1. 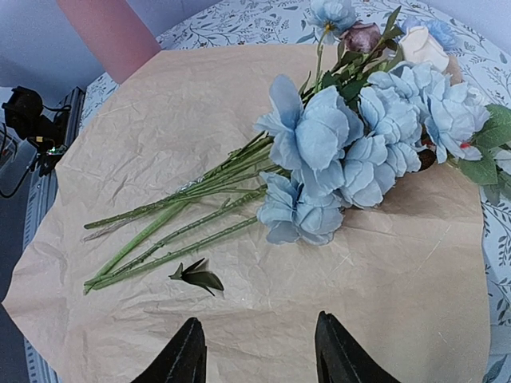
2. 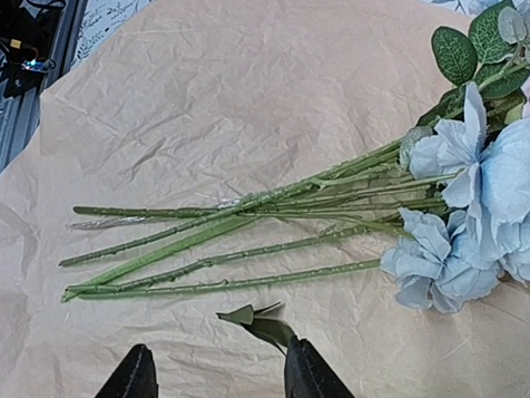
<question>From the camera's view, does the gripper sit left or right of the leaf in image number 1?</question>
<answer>Left.</answer>
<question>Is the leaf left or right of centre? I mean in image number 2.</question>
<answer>Right.</answer>
